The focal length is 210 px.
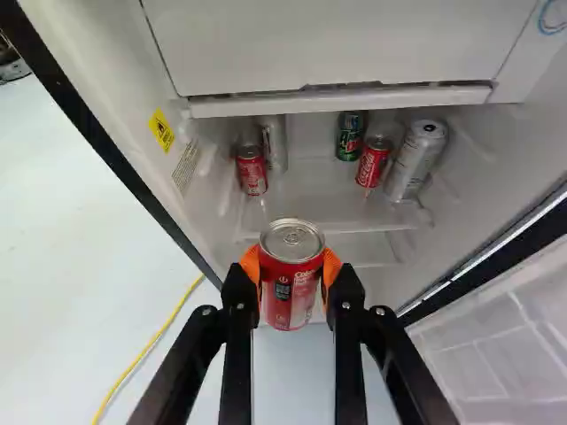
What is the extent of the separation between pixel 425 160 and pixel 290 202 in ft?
1.030

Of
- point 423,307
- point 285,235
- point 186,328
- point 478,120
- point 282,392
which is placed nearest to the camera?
point 186,328

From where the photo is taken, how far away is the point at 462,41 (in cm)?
18.5

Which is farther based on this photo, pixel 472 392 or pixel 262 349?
pixel 262 349

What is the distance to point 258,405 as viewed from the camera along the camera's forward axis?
0.548m

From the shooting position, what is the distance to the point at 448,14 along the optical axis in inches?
6.63

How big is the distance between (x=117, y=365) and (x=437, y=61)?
3.151 feet

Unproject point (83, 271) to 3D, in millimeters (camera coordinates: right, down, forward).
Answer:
(-796, 190, 792)

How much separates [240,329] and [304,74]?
22.3cm

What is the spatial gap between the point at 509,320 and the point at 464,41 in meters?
0.292

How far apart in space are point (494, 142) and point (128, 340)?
982 mm

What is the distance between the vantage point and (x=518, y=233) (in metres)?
0.259

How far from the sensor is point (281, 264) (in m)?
0.125

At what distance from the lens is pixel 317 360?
1.996 ft

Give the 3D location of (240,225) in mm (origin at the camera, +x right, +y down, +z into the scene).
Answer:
(-107, 7, 443)

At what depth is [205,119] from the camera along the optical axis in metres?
0.297

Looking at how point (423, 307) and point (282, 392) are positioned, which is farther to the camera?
point (282, 392)

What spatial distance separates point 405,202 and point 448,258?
0.443 feet

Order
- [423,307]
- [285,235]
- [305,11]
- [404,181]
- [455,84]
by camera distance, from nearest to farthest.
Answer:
[285,235] < [305,11] < [455,84] < [404,181] < [423,307]

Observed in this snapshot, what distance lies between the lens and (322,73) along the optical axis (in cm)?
20.4

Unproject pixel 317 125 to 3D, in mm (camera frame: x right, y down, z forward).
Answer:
(65, -239, 521)

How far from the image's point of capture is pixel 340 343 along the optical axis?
0.344 feet

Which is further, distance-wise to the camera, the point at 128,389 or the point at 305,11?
the point at 128,389
